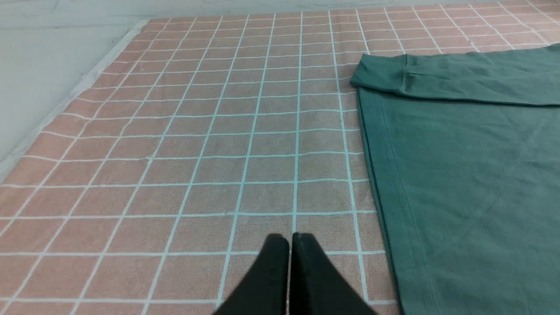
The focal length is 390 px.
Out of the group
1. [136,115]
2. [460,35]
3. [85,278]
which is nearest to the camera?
[85,278]

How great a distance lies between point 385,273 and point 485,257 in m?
0.070

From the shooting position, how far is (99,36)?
0.715m

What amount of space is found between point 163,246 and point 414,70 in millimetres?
354

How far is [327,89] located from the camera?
48.1 cm

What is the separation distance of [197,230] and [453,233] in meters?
0.193

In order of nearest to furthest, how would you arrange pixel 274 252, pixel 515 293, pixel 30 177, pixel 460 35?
pixel 274 252 → pixel 515 293 → pixel 30 177 → pixel 460 35

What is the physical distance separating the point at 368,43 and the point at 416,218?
1.179 feet

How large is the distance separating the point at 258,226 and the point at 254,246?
0.020 meters

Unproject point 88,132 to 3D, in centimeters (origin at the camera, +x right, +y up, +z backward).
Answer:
(-21.4, 3.3, -44.0)

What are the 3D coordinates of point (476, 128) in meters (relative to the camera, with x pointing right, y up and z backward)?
(0.192, 0.033, -0.391)

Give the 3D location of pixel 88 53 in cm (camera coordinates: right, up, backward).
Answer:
(-31.7, 17.9, -65.2)

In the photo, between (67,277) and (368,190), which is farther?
(368,190)

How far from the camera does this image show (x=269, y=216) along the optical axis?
1.047 feet

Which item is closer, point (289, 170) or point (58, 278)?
point (58, 278)

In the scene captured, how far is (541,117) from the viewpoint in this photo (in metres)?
0.396

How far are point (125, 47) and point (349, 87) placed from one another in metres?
0.381

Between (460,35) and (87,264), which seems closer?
(87,264)

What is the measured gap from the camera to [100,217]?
0.332 metres

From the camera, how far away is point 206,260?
0.289 meters

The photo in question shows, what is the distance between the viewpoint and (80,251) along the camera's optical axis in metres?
0.304

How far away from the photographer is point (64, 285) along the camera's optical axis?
0.922ft

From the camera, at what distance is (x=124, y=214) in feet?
1.094
